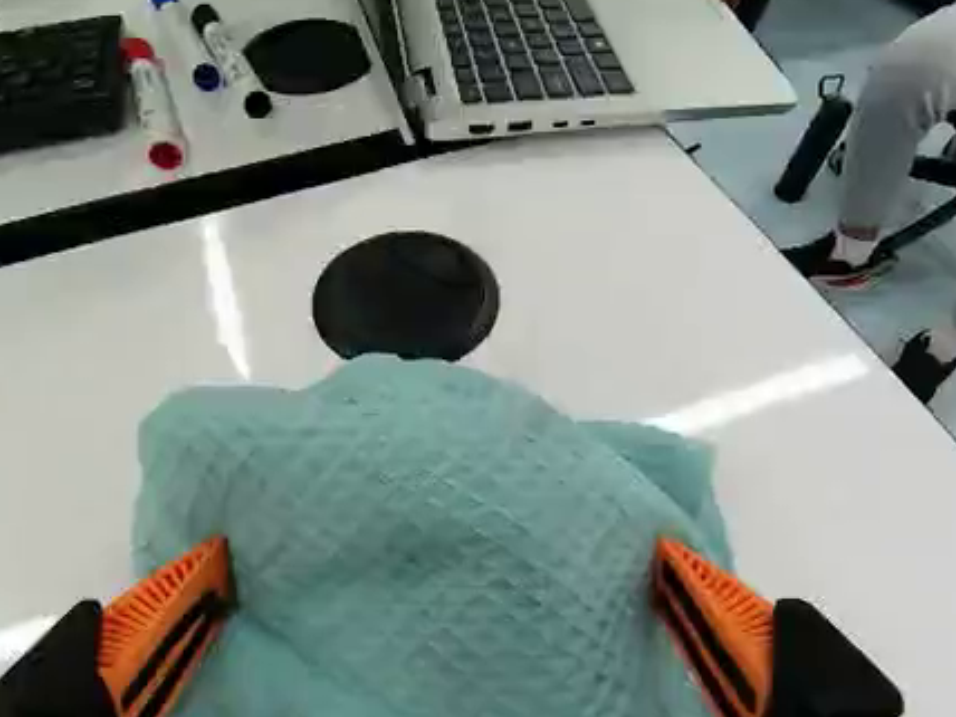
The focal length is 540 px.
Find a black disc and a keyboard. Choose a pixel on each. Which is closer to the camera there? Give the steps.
Black disc: at (407, 293), depth ≈ 25.9 cm
Keyboard: at (521, 32), depth ≈ 34.1 cm
Compare the depths: 25.9 < 34.1
Closer to the camera: black disc
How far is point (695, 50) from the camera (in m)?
0.331
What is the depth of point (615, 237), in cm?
27.8
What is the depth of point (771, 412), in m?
0.229
